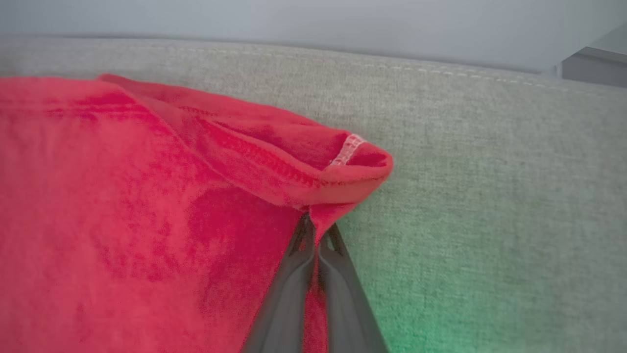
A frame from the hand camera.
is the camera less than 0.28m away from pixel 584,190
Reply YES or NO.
YES
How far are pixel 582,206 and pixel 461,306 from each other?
Approximately 0.079m
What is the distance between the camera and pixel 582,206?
Approximately 0.111m
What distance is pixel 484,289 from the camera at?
Approximately 0.101m
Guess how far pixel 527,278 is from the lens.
Approximately 0.103m
